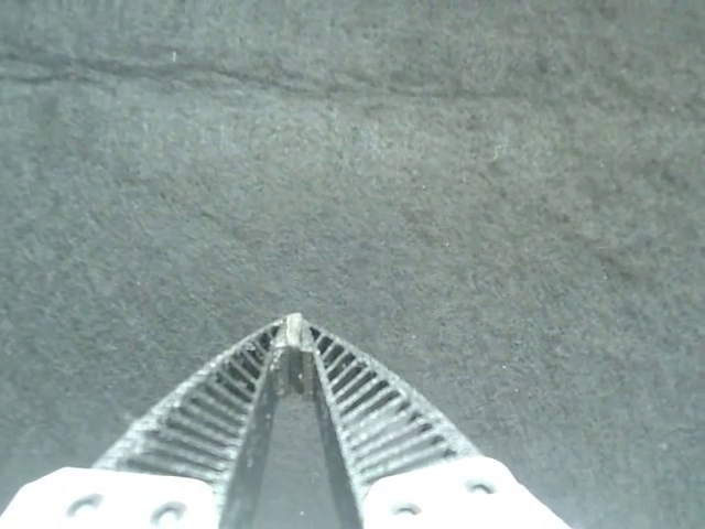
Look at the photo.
Along the viewing direction, how far away is point x=552, y=304? Give it in centimeters. Answer in a sentence. -> I'd say 15.9 cm.
Please report the distance between the lens and point x=322, y=175. Give it in centimeters. Tell me briefly. -> 16.4 cm, roughly.
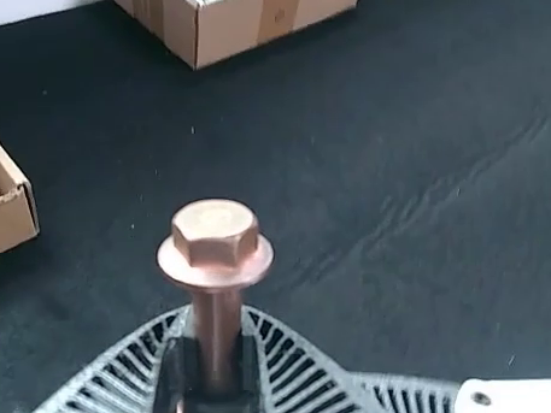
Along the viewing direction, how far away is point x=54, y=279? Give it in centimeters. Answer in a sentence. -> I'd say 28.1 cm.
Please report the distance between the lens and point x=81, y=0. Give it in centimeters. Tell me briefly. -> 43.4 cm, roughly.
